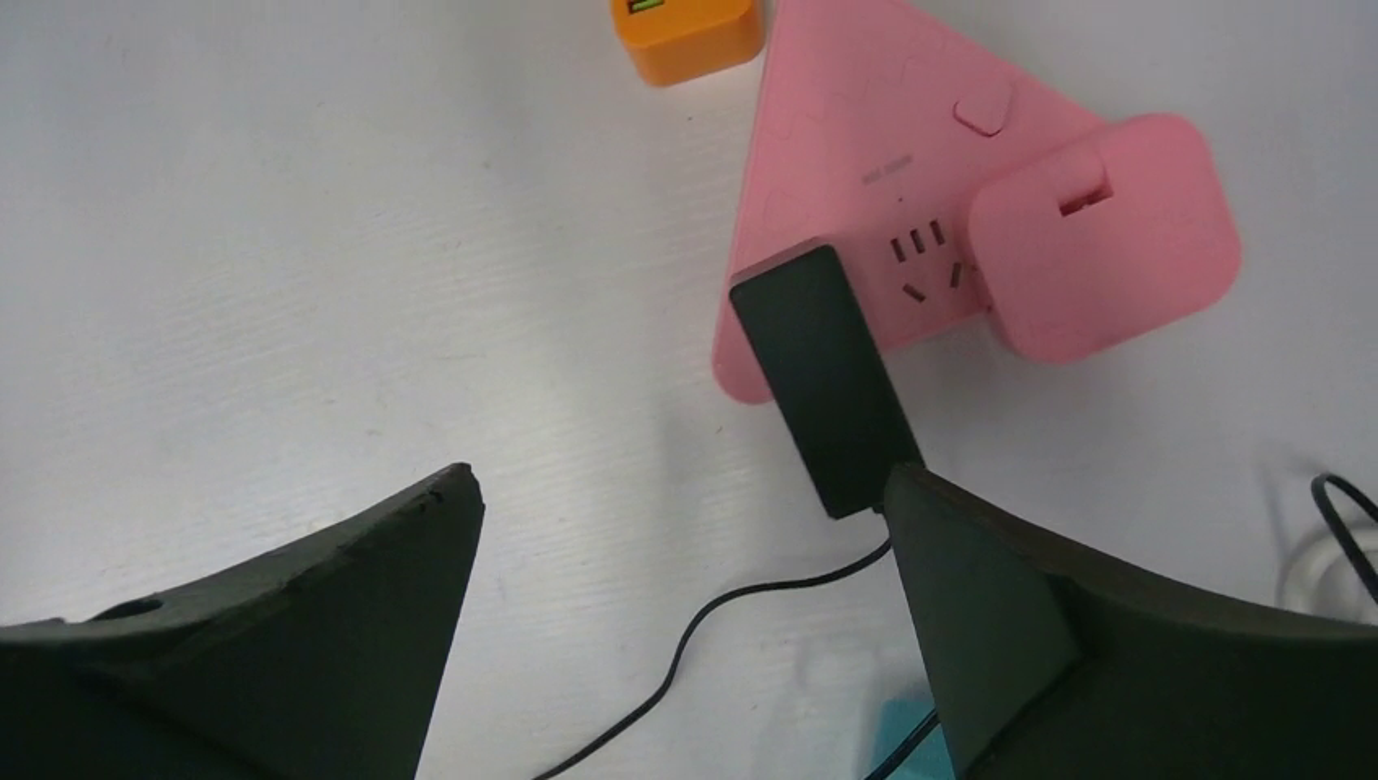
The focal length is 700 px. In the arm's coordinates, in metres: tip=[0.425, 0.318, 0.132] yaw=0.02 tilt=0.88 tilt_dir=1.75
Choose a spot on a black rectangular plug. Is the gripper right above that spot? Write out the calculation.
Black rectangular plug: at (829, 374)
Where the gripper would land: (747, 439)
Gap right in the picture ≈ 0.030 m
Gap up in the picture ≈ 0.022 m
Picture right, in the arm's axes = (cos(yaw), sin(yaw)) = (cos(0.02), sin(0.02)) = (1.000, 0.020)
Picture up, in the arm's axes = (-sin(yaw), cos(yaw)) = (-0.020, 1.000)
Move = gap right × picture right + gap up × picture up = 0.030 × (1.000, 0.020) + 0.022 × (-0.020, 1.000) = (0.030, 0.023) m
Target = tip + move = (0.425, 0.318) + (0.030, 0.023) = (0.455, 0.341) m
Length of the move = √(0.030² + 0.023²) = 0.038 m
Lined up (within 0.02 m)? 0.038 ≥ 0.02, so no
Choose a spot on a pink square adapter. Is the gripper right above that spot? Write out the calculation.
Pink square adapter: at (1105, 228)
Where the gripper would land: (747, 439)
Gap right in the picture ≈ 0.105 m
Gap up in the picture ≈ 0.062 m
Picture right, in the arm's axes = (cos(yaw), sin(yaw)) = (cos(0.02), sin(0.02)) = (1.000, 0.020)
Picture up, in the arm's axes = (-sin(yaw), cos(yaw)) = (-0.020, 1.000)
Move = gap right × picture right + gap up × picture up = 0.105 × (1.000, 0.020) + 0.062 × (-0.020, 1.000) = (0.104, 0.064) m
Target = tip + move = (0.425, 0.318) + (0.104, 0.064) = (0.529, 0.382) m
Length of the move = √(0.104² + 0.064²) = 0.122 m
Lined up (within 0.02 m)? 0.122 ≥ 0.02, so no
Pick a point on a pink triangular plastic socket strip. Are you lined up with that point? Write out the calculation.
Pink triangular plastic socket strip: at (845, 147)
Where the gripper would land: (747, 439)
Gap right in the picture ≈ 0.036 m
Gap up in the picture ≈ 0.091 m
Picture right, in the arm's axes = (cos(yaw), sin(yaw)) = (cos(0.02), sin(0.02)) = (1.000, 0.020)
Picture up, in the arm's axes = (-sin(yaw), cos(yaw)) = (-0.020, 1.000)
Move = gap right × picture right + gap up × picture up = 0.036 × (1.000, 0.020) + 0.091 × (-0.020, 1.000) = (0.034, 0.092) m
Target = tip + move = (0.425, 0.318) + (0.034, 0.092) = (0.459, 0.410) m
Length of the move = √(0.034² + 0.092²) = 0.098 m
Lined up (within 0.02 m)? 0.098 ≥ 0.02, so no
